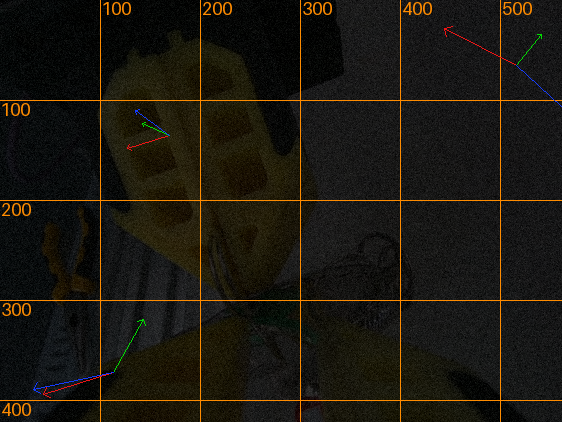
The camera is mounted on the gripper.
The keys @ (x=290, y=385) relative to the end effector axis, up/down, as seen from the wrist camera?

down: 147 millimetres

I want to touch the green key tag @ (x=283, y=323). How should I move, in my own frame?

left: 0 millimetres, up: 1 millimetre, forward: 3 millimetres

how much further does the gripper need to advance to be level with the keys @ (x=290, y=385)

93 millimetres

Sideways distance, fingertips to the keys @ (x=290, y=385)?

right: 5 millimetres

